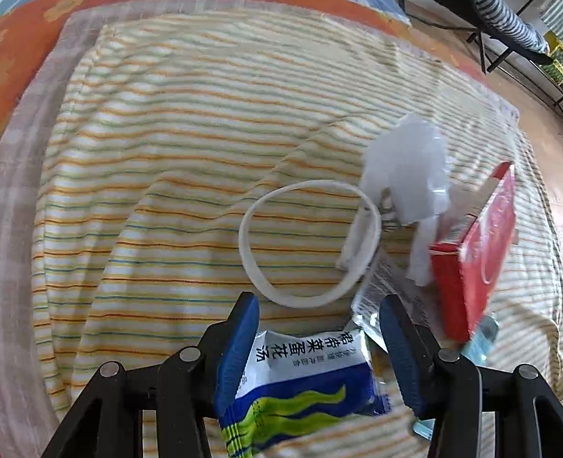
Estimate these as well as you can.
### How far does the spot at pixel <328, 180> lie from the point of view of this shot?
17.7 cm

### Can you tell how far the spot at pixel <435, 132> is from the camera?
12.4 cm

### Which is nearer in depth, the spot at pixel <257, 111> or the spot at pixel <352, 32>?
the spot at pixel <257, 111>

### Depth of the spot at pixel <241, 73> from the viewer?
19.0 cm

